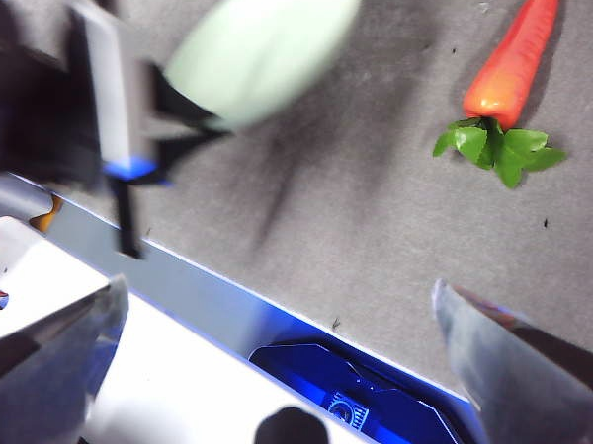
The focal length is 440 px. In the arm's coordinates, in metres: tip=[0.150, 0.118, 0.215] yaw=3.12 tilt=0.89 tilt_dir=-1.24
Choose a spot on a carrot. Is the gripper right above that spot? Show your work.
Carrot: pixel (495, 99)
Where the gripper would land: (400, 366)
Gap right in the image ≈ 0.089 m
Gap up in the image ≈ 0.167 m
Image right, in the arm's axes = (cos(yaw), sin(yaw)) = (cos(3.12), sin(3.12)) = (-1.000, 0.022)
Image up, in the arm's axes = (-sin(yaw), cos(yaw)) = (-0.022, -1.000)
Move = gap right * image right + gap up * image up = 0.089 * (-1.000, 0.022) + 0.167 * (-0.022, -1.000) = (-0.093, -0.165) m
Goal = tip + move = (0.150, 0.118) + (-0.093, -0.165) = (0.057, -0.047) m
Length of the move = sqrt((-0.093)^2 + (-0.165)^2) = 0.189 m
Lined up (within 0.02 m)? 0.189 >= 0.02, so no
